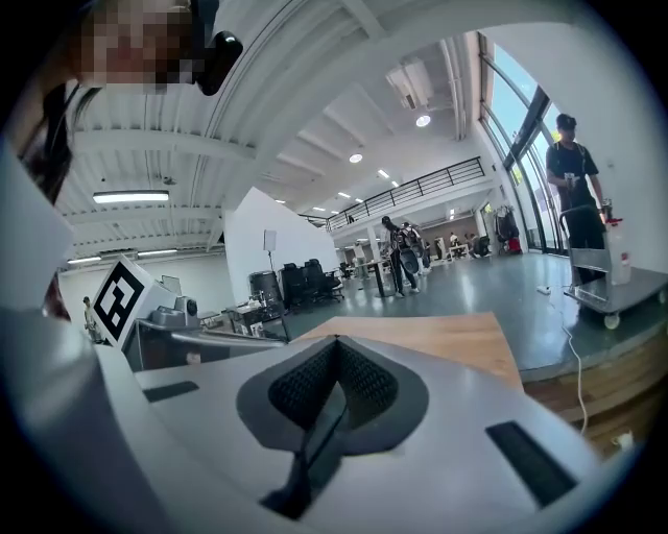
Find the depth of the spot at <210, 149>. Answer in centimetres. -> Approximately 129.4 centimetres
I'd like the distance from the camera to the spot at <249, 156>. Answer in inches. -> Approximately 65.5 inches
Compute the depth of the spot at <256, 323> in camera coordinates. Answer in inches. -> Approximately 61.1 inches
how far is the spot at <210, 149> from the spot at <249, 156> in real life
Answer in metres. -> Approximately 0.510 metres
